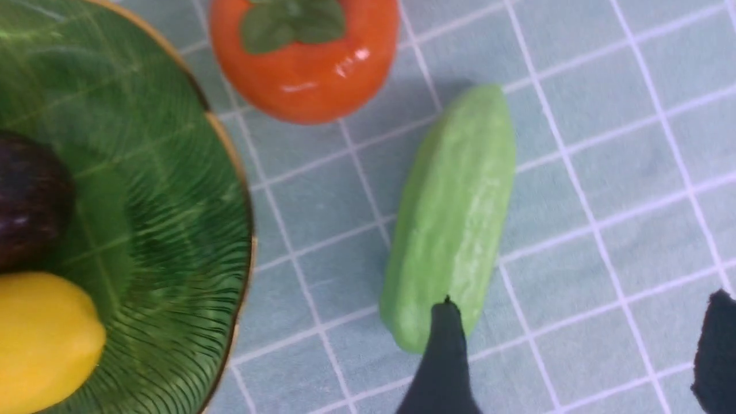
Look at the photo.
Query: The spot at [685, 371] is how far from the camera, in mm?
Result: It's roughly 251 millimeters from the lens.
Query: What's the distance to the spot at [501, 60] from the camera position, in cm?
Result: I'd say 25.7 centimeters.
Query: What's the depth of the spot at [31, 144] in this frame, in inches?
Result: It's roughly 9.6 inches from the lens.
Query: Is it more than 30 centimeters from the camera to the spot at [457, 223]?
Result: No
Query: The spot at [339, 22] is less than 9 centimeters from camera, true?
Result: No
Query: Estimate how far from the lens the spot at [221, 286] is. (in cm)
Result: 25.5 centimeters, roughly.
